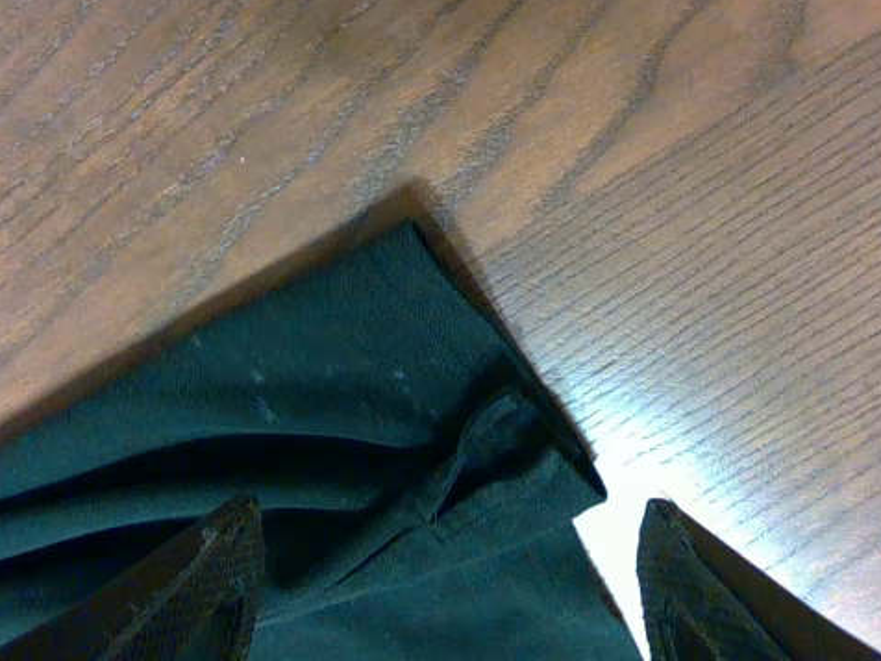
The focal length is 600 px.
If we only count the gripper's forward direction, how far is the dark fabric seen at (348,404) from the fingertips? Roughly is fine. Approximately 4 inches.
Am I to the right of the dark fabric seen at (348,404), meaning I should slide left? Reply YES or NO. YES
